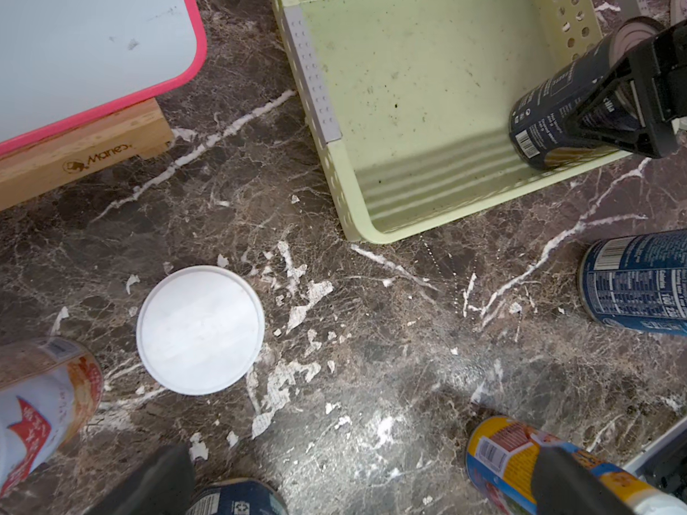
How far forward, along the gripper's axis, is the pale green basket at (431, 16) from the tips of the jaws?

Approx. 33.8cm.

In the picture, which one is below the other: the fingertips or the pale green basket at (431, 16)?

The fingertips appear below the pale green basket at (431, 16) in the picture.

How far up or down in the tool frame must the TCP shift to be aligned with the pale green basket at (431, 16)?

It's 11.3cm up in the gripper's frame.

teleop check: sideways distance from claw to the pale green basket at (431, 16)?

Probably 6.4cm right.

